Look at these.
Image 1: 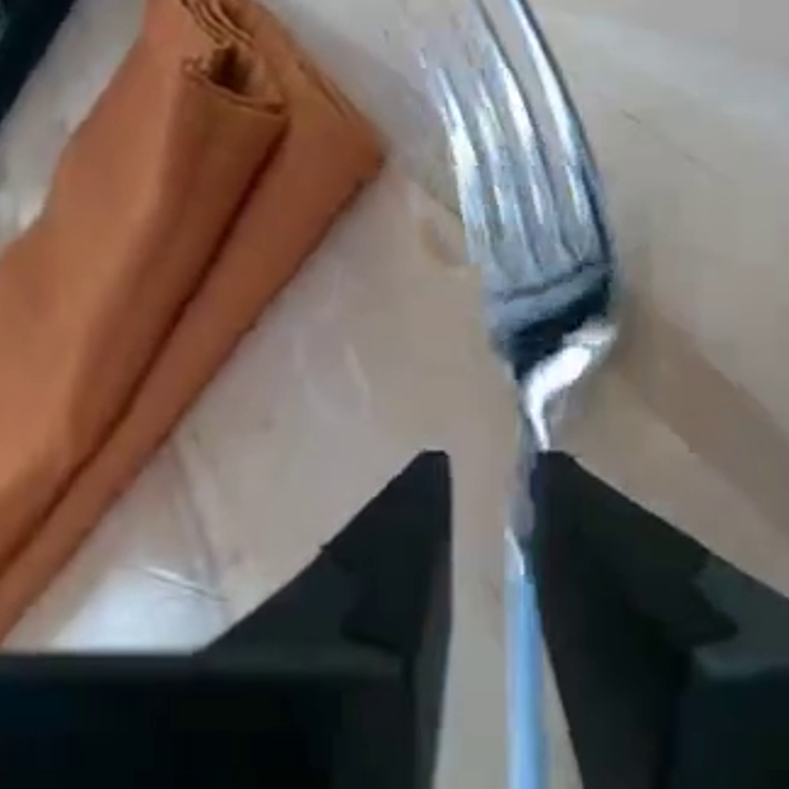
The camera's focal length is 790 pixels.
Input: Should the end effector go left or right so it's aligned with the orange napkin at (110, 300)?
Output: left
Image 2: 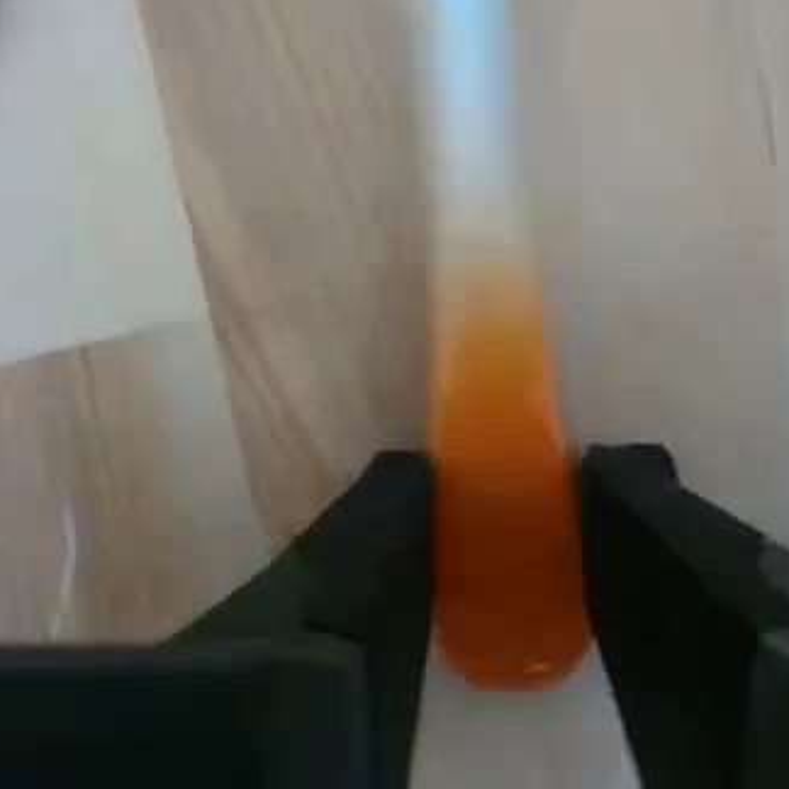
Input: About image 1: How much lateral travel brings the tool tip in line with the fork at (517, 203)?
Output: 0.9 cm to the right
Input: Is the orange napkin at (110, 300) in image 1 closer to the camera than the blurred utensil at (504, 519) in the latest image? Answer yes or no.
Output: no
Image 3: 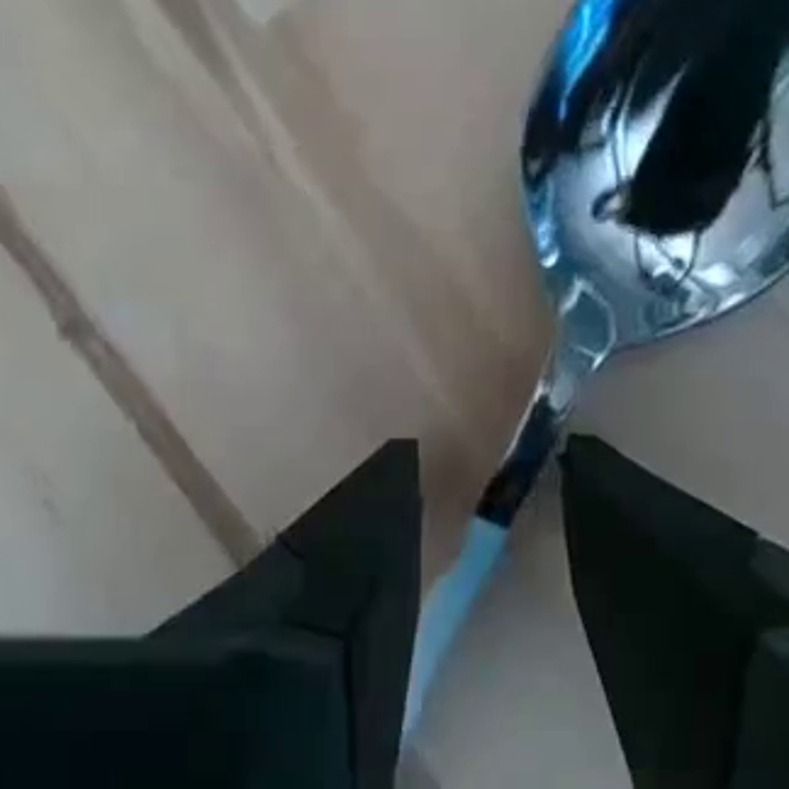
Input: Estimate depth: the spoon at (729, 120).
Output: 9.6 cm
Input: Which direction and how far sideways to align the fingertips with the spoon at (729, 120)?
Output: 2.8 cm to the right
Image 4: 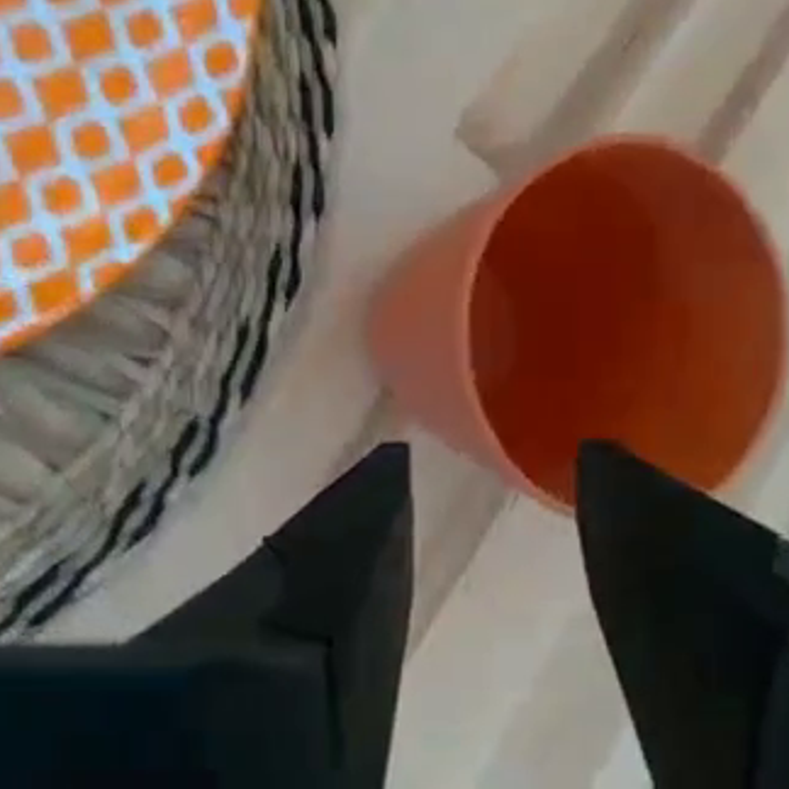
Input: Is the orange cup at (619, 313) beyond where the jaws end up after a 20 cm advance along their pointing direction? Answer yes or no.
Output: no
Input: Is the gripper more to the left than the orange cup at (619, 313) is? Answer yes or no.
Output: yes
